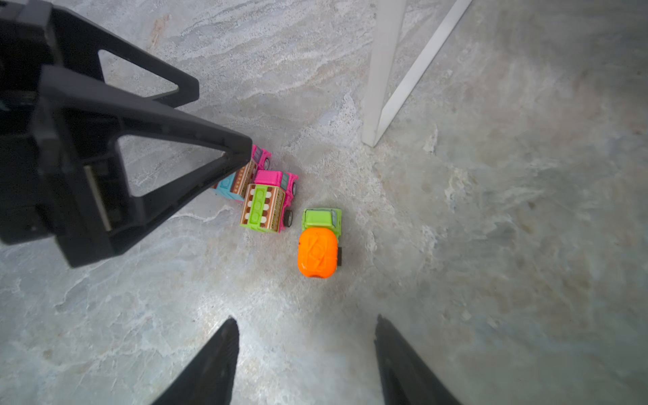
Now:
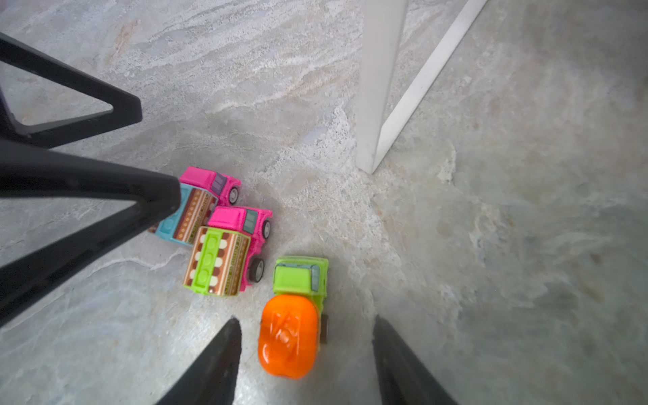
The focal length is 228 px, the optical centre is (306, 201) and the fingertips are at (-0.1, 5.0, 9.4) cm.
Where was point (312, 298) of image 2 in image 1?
[333, 229]
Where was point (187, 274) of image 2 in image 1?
[242, 217]
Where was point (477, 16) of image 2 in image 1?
[460, 19]
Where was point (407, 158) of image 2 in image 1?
[401, 135]
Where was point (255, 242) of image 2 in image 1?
[288, 197]
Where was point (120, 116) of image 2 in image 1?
[183, 95]
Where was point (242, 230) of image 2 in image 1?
[280, 186]
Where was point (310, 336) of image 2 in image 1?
[333, 251]
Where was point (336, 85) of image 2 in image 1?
[345, 76]
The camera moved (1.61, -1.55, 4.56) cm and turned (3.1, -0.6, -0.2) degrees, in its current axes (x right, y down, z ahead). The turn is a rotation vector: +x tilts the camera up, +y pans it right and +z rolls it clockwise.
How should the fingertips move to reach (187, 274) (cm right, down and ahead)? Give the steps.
Match in image 1: (242, 217)
Lens distortion: small
Without the rotation = (242, 217) rotated by (-3.1, 0.6, 0.2) degrees = (244, 229)
Shift in x = 244 − 187 = 57 px
Pixels from centre = 244 − 306 = -62 px
Depth = (focal length × move right − pixels from centre × move ahead) ÷ shift = (228 × 1.61 − (-62) × 4.56) ÷ 57 = (367.08 − (-282.72)) ÷ 57 = 649.8 ÷ 57 = 11.4 cm
Right of the camera ≈ -5.9 cm
Down from the camera ≈ 3.4 cm
From the fingertips = (right, down, depth) − fingertips = (-5.9, 3.4, 11.4) − (-0.1, 5.0, 9.4) = (-5.8, -1.6, 2.0) cm
Would the fingertips close on that exact spot? no
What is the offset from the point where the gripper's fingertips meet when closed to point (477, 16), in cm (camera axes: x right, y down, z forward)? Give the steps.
Match in image 1: (460, 19)
Lens distortion: small, but non-square pixels can throw off triangulation
Depth by eye ≈ 17.3 cm
Right of the camera ≈ 13.1 cm
Down from the camera ≈ -13.2 cm
From the fingertips = (right, down, depth) − fingertips = (13.1, -13.2, 17.3) − (-0.1, 5.0, 9.4) = (13.2, -18.2, 7.9) cm
Would the fingertips close on that exact spot? no
